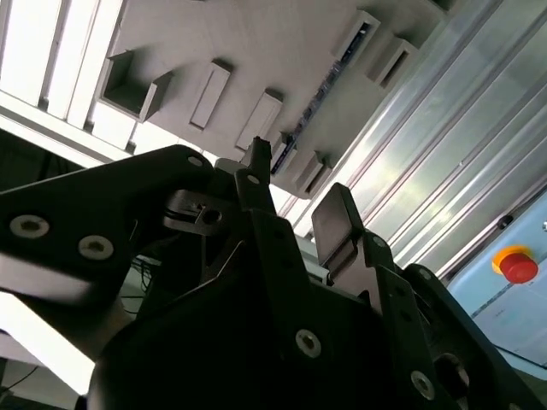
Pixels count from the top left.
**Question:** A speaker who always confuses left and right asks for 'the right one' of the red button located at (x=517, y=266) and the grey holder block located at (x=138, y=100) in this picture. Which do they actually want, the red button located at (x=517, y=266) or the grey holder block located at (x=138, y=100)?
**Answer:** the grey holder block

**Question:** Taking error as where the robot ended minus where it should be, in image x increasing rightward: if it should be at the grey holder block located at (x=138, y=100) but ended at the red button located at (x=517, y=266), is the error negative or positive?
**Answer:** positive

